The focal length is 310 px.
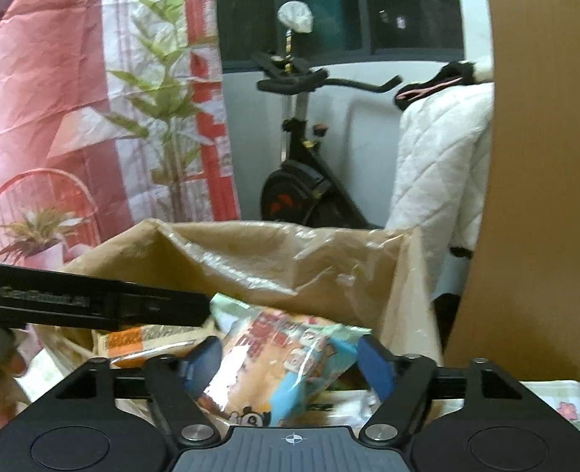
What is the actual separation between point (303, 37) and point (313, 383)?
1.770 metres

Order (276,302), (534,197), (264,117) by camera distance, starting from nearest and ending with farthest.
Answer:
1. (276,302)
2. (534,197)
3. (264,117)

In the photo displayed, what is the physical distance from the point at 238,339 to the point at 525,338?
19.51 inches

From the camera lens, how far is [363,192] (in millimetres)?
1387

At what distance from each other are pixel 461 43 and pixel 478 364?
4.193 feet

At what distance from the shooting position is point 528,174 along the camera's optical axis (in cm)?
34.7

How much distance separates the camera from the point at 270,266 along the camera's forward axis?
312 millimetres

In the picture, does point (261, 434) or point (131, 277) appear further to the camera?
point (131, 277)

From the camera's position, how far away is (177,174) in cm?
101.2

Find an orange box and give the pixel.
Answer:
(153,337)

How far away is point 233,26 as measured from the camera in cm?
142.7

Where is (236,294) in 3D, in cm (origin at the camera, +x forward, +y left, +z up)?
(32.1, 5.7, -6.0)

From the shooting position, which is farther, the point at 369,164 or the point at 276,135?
the point at 276,135

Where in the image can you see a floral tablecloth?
(563, 406)

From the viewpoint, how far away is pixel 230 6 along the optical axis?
54.02 inches

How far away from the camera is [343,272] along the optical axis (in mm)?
287

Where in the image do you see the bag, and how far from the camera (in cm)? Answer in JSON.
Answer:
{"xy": [262, 251], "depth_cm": 31.5}

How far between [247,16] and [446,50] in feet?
3.627

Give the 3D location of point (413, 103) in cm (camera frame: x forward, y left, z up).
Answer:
(74.3, -33.0, 36.5)

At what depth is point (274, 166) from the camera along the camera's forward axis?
5.389ft
